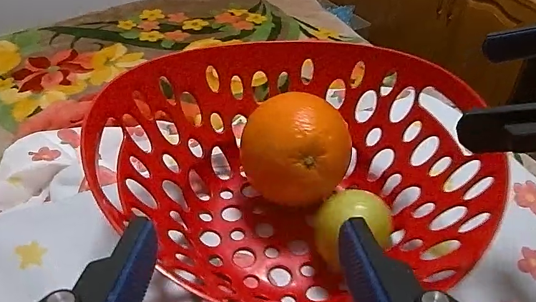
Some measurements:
please estimate depth for the small orange fruit at (x=296, y=140)

Its depth is about 22.8 centimeters.

Could you tell me whether the small orange fruit at (x=296, y=140) would fit into a gap 20 centimeters wide? (yes/no)

Yes

Tell me which of the wooden sideboard and the red basket sits nearer to the lens.

the red basket

I want to know how far the wooden sideboard at (x=427, y=2) is from the small orange fruit at (x=296, y=140).

My estimate is 146.2 centimeters.

